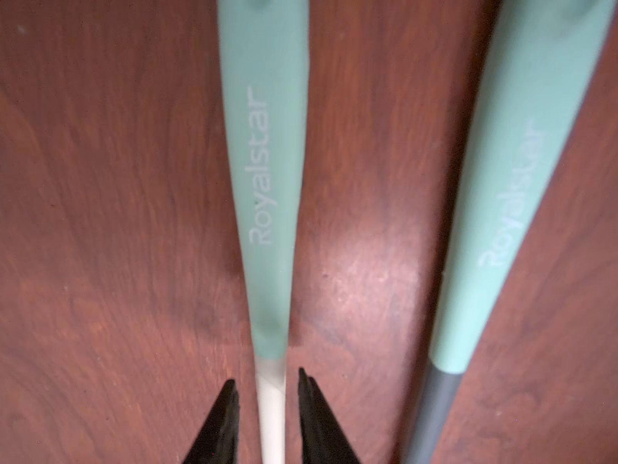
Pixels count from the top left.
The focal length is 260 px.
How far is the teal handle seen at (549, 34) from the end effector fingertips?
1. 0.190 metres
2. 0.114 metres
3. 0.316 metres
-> 2
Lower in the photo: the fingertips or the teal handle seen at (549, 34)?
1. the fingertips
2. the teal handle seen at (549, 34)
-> 1
